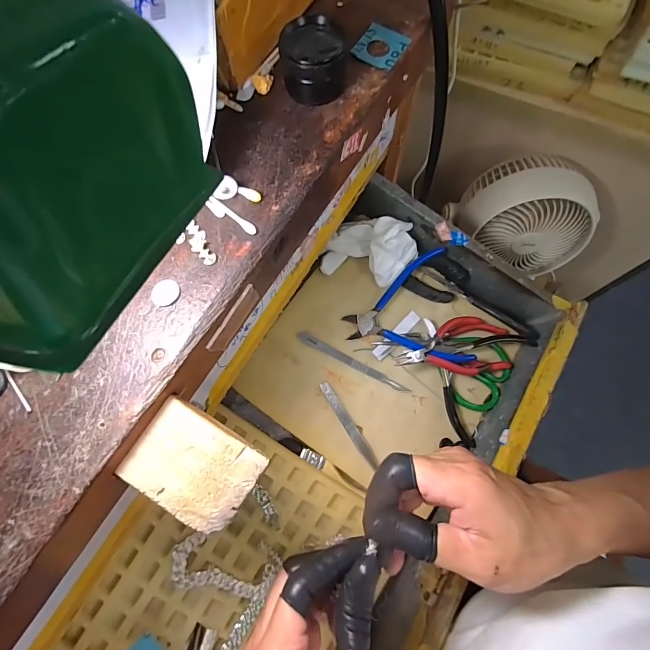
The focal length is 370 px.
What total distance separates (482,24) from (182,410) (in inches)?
24.60

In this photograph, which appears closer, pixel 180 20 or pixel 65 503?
pixel 65 503

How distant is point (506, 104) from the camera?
22.47 inches

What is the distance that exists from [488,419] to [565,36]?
503 millimetres

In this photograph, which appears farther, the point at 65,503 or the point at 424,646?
the point at 424,646

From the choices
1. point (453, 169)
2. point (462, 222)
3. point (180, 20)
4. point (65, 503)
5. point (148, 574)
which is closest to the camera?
point (65, 503)

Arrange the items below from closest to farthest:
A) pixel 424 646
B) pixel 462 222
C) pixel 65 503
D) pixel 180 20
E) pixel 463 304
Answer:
pixel 65 503, pixel 180 20, pixel 424 646, pixel 463 304, pixel 462 222

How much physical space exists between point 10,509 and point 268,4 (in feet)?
1.00

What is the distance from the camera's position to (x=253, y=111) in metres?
0.24

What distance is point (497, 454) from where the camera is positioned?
1.256ft

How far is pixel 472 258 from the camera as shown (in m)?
0.44

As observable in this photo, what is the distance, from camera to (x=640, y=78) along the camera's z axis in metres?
0.47

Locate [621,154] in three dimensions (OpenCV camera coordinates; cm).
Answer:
(46.1, -26.5, 58.2)

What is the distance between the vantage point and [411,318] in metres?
0.45

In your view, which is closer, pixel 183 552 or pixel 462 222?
pixel 183 552

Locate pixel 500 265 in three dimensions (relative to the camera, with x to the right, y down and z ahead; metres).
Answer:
(0.202, -0.068, 0.432)

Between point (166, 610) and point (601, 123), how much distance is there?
2.697 feet

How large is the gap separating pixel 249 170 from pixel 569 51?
0.53m

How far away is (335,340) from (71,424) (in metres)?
0.28

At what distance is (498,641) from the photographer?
0.26 metres

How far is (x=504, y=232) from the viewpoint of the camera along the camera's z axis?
0.59 meters

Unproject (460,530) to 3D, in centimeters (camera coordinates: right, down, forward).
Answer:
(8.2, 12.5, 22.8)

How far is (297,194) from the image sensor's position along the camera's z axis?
223 mm
